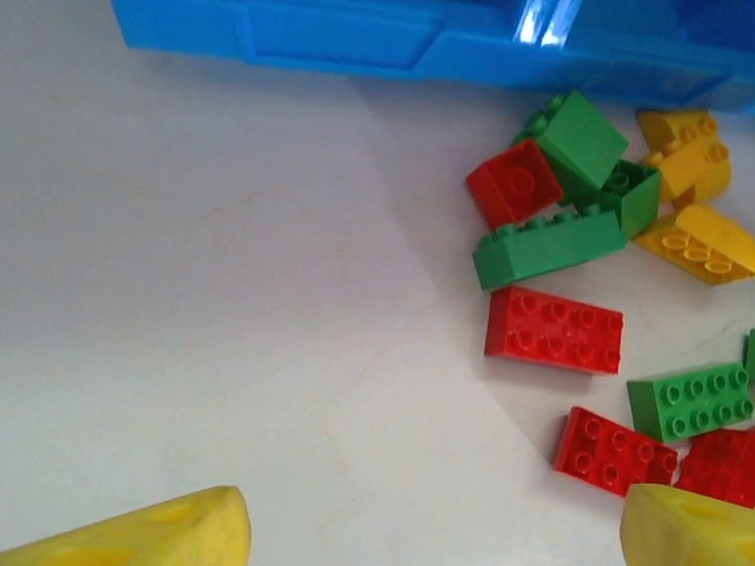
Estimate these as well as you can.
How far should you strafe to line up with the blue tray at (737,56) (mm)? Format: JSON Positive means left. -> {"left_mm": -148}
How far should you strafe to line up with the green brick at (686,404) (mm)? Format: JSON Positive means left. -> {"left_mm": -129}
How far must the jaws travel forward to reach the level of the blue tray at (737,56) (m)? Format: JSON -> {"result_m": 0.213}
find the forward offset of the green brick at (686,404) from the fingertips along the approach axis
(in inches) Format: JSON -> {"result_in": 5.9}
